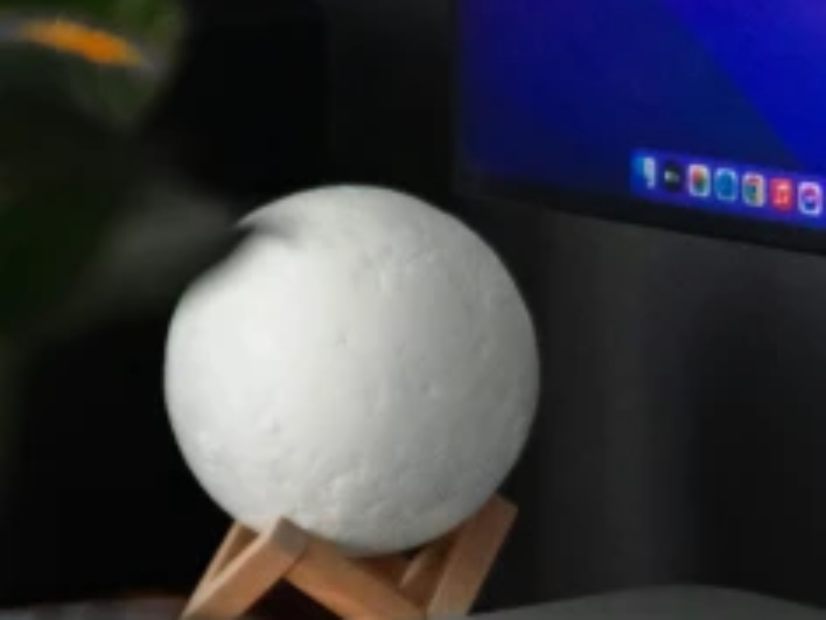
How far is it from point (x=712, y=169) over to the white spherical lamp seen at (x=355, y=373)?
about 0.18 meters
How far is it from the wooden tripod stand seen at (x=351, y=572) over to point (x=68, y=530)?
about 0.20 meters
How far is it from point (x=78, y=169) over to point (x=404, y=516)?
about 1.63 meters
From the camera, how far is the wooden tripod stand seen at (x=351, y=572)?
about 2.73 meters
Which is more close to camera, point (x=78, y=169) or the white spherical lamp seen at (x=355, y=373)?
point (x=78, y=169)
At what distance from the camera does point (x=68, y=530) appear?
about 2.88 meters
